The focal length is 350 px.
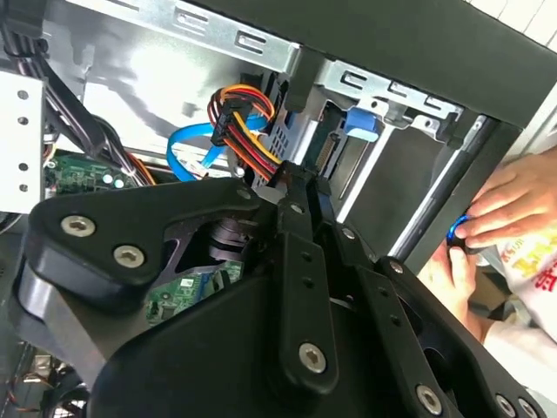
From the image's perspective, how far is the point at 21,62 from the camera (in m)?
0.14

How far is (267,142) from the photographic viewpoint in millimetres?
236

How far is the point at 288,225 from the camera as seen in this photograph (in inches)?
4.18

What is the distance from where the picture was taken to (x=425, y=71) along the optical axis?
14.8 centimetres

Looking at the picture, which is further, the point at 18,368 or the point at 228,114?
the point at 18,368

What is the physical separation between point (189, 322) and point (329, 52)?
114 millimetres

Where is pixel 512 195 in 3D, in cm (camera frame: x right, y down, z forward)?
(27.6, -1.4, 40.1)

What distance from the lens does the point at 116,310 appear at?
0.07m

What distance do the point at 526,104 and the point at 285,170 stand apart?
0.422 feet

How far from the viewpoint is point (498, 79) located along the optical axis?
0.524 feet

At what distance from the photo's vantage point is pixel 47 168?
0.924ft

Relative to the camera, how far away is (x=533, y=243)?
26.64 inches

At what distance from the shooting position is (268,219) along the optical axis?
114mm

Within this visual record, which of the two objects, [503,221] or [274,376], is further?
[503,221]

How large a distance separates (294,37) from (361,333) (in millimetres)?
105

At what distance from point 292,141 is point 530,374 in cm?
72.8

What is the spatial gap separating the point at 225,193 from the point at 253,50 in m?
0.06

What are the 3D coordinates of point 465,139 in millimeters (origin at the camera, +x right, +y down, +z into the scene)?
(100, -36, 183)

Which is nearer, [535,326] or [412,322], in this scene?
[412,322]

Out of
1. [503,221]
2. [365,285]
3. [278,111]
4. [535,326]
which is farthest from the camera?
[535,326]

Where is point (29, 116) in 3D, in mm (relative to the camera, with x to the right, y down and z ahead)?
(-93, -34, 129)

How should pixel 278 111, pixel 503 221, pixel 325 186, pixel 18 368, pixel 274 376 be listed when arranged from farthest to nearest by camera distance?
pixel 503 221 > pixel 18 368 > pixel 278 111 > pixel 325 186 > pixel 274 376
